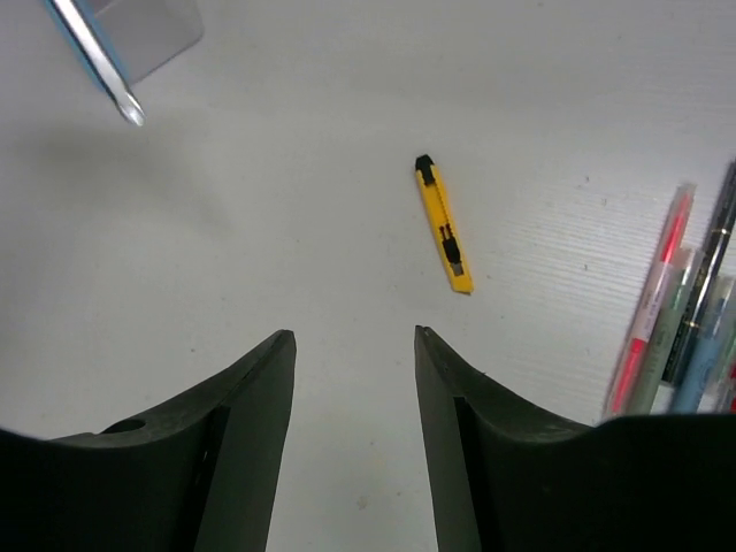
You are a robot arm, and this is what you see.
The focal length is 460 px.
If you push the red pen at (x=658, y=281) sideways from its right side, as seen from the camera, does it move away from the gripper or toward the gripper? Format: JSON
=> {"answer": "toward the gripper"}
Which way must the camera pan, left or right, for the pale green pen at (x=688, y=258) to arrive at the middle of the frame? Format: JSON
=> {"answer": "right"}
Turning the camera which way, left or right, would fail to move the red pen at (x=658, y=281) toward the centre of the frame? Format: JSON
=> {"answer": "left"}
